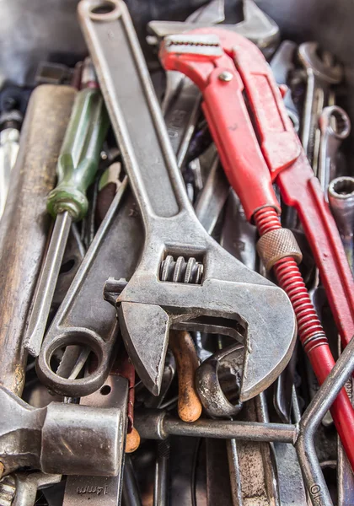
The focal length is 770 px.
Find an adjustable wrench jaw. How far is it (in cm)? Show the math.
Position in the image: (205, 308)
Edges: (110, 281), (294, 341)
Size in pixels = sqrt((294 - 110)^2 + (341 - 281)^2) = 194 px
Physical size: about 10.6 cm
Distance from the camera = focal length * physical size / size in pixels = 770 * 10.6 / 194 = 42.1 cm
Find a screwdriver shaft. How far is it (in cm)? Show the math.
Position in the image: (47, 284)
Edges: (30, 353), (66, 212)
Size in pixels = sqrt((66 - 30)^2 + (353 - 212)^2) = 146 px
Physical size: about 8.5 cm
Distance from the camera = focal length * physical size / size in pixels = 770 * 8.5 / 146 = 44.8 cm
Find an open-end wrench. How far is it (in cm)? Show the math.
Position in the image: (315, 94)
Edges: (315, 174), (317, 44)
Size in pixels = sqrt((317 - 315)^2 + (174 - 44)^2) = 130 px
Physical size: about 10.5 cm
Distance from the camera = focal length * physical size / size in pixels = 770 * 10.5 / 130 = 62.2 cm
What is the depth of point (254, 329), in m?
0.42
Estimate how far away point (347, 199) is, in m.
0.49
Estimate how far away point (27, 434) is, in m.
0.40
